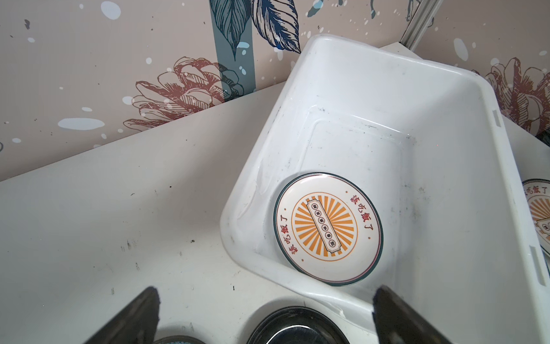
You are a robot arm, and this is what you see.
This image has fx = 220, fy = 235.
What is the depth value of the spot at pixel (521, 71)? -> 56.7 centimetres
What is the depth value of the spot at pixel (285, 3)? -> 45.4 centimetres
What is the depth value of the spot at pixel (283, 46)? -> 52.4 centimetres
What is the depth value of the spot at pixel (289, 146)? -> 45.0 centimetres
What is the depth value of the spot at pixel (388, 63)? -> 41.8 centimetres
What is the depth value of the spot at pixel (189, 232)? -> 35.4 centimetres
